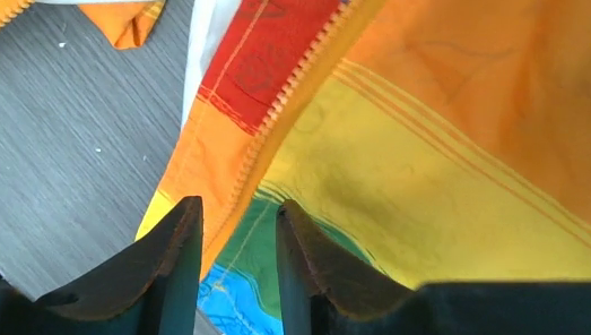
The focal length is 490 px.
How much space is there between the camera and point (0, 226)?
0.25 metres

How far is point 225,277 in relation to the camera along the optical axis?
216mm

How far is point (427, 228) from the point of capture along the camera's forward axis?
15.4 centimetres

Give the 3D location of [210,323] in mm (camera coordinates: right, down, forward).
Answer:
(-43, 78, 246)

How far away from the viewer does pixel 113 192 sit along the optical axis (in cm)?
22.7

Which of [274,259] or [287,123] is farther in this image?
[274,259]

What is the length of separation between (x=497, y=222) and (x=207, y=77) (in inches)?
4.01

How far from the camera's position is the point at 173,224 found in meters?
0.12

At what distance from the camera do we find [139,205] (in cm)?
22.7

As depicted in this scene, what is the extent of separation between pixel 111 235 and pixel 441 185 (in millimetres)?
163

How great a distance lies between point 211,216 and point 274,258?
1.21 inches

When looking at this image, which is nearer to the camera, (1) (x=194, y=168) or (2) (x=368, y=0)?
(2) (x=368, y=0)

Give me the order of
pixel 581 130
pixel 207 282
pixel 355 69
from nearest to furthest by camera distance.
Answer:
pixel 581 130 → pixel 355 69 → pixel 207 282

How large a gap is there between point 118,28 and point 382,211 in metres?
0.12

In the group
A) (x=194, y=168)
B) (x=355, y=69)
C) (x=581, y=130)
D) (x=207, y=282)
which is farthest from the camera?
(x=207, y=282)

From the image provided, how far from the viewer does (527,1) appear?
135 millimetres

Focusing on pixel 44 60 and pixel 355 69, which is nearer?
pixel 355 69

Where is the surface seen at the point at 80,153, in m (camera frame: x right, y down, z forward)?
(-0.101, -0.007, 0.222)

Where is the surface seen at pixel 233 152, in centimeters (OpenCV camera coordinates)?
(-2.3, -0.6, 17.7)

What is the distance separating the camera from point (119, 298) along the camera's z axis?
2.84 inches

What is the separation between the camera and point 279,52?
5.98 inches

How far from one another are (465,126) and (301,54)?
5.2cm
